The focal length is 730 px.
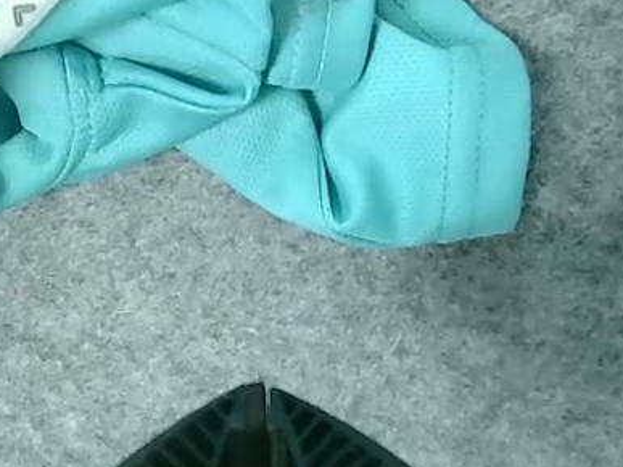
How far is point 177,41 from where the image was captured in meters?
0.157

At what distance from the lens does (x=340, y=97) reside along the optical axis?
0.552 ft

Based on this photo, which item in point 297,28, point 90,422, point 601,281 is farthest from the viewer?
point 90,422

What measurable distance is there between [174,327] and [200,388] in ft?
0.059

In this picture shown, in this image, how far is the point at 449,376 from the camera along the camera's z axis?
7.28 inches

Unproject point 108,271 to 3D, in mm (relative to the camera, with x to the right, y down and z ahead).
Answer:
(-55, 10, 197)

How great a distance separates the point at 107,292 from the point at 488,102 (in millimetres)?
111

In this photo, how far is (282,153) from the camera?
0.565 feet

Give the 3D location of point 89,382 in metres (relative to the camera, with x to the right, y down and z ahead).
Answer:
(-0.062, 0.041, 0.200)

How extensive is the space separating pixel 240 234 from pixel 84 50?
0.058m

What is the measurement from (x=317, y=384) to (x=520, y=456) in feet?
0.181

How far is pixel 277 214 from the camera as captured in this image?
178mm

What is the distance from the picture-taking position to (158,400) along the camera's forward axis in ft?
0.648

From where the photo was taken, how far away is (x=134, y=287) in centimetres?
19.6

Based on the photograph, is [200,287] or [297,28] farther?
[200,287]

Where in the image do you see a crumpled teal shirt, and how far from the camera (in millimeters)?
(198,53), 157 millimeters

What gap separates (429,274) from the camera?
0.604ft

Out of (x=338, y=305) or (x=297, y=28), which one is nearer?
(x=297, y=28)
